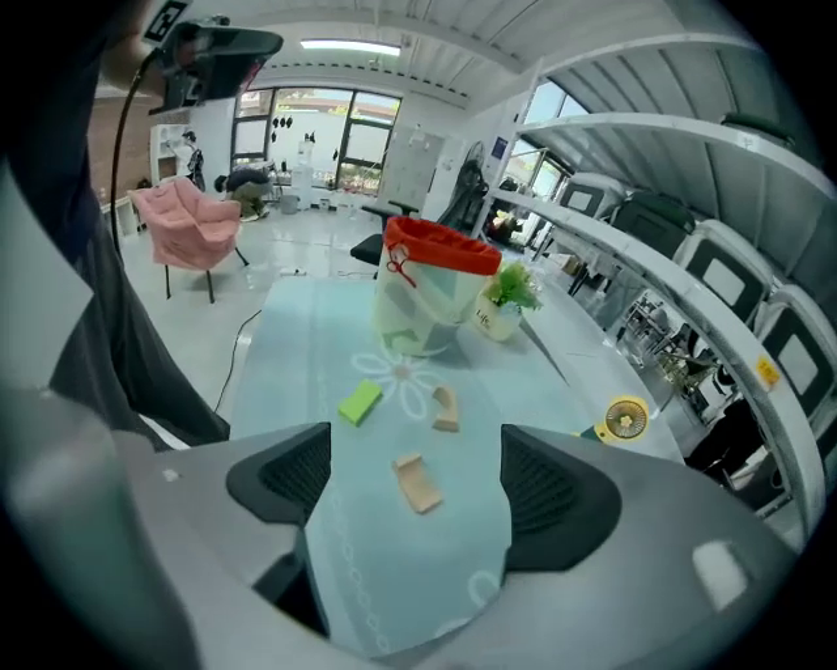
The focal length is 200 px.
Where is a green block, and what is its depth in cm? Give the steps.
Location: (358, 403)
Edges: (344, 420), (374, 383)
Span in the image = √((374 − 344)² + (420 − 383)²) = 48 px
Physical span ≈ 6.2 cm
Distance = focal length × physical span / span in the image = 200 × 6.2 / 48 = 25.8 cm
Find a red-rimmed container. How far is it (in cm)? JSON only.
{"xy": [438, 282], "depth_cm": 25.0}
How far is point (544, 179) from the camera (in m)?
3.583
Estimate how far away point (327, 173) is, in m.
3.139
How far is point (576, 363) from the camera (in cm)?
50.8
